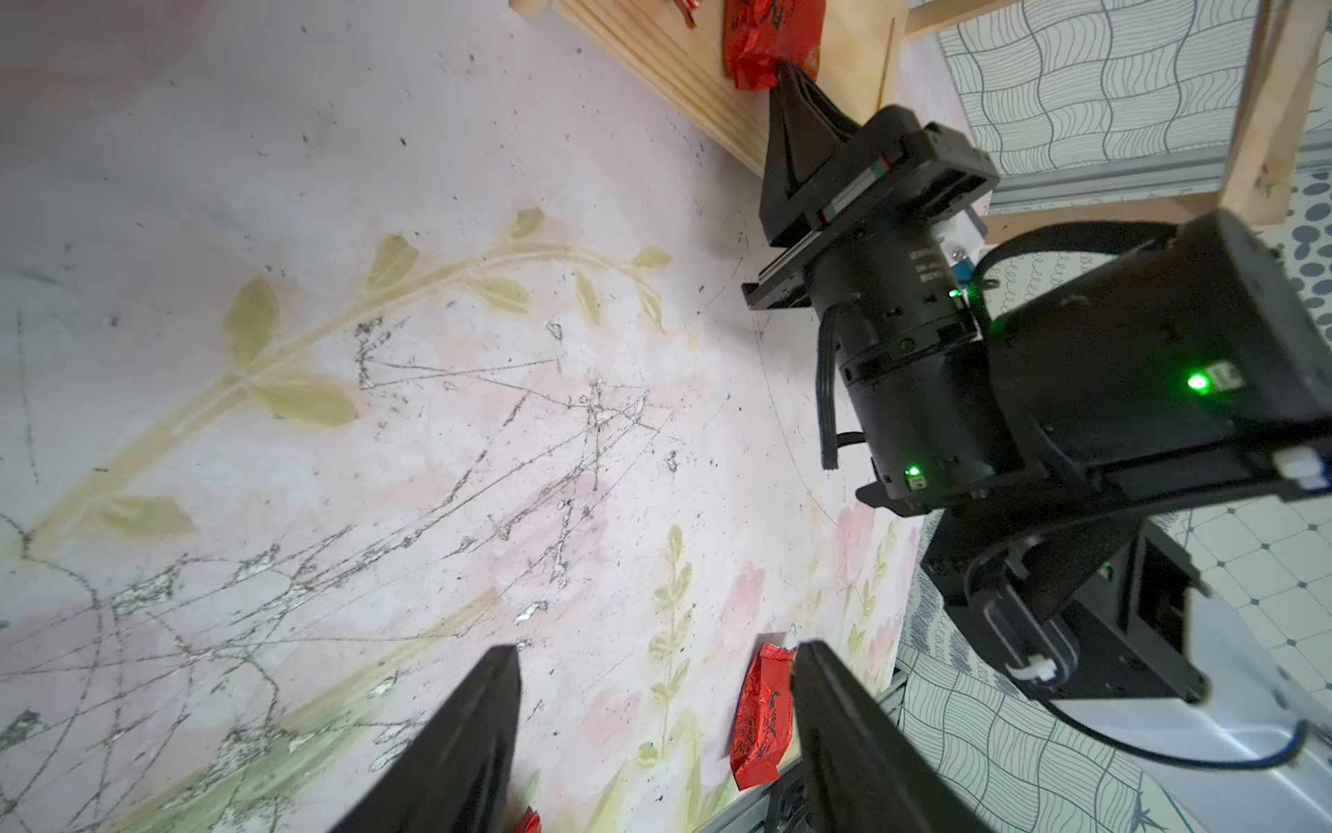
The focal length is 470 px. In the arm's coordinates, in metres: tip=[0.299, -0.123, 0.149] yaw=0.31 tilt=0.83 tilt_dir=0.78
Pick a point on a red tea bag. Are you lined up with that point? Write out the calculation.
Red tea bag: at (760, 741)
Spot straight below the gripper: (429, 508)
Gap right in the image ≈ 0.228 m
Gap up in the image ≈ -0.230 m
Image right, in the arm's axes = (cos(yaw), sin(yaw)) = (cos(0.31), sin(0.31)) = (0.952, 0.305)
Image up, in the arm's axes = (-sin(yaw), cos(yaw)) = (-0.305, 0.952)
Move = gap right × image right + gap up × image up = 0.228 × (0.952, 0.305) + (-0.230) × (-0.305, 0.952) = (0.287, -0.149) m
Target = tip + move = (0.299, -0.123) + (0.287, -0.149) = (0.586, -0.272) m
Distance to move = √(0.287² + (-0.149)²) = 0.323 m
Lined up (within 0.02 m)? 0.323 ≥ 0.02, so no
